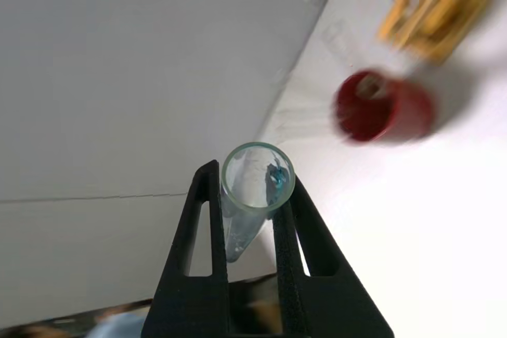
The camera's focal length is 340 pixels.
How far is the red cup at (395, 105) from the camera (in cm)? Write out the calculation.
Real size ≈ 10.4 cm
Edge pixels: (335, 105), (432, 105)
Apparent size = 432 - 335 = 97 px
Distance from the camera = focal length · real size / apparent size = 340 · 10.4 / 97 = 36.5 cm
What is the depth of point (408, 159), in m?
0.409
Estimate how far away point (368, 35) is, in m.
0.451
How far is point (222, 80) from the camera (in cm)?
53.8
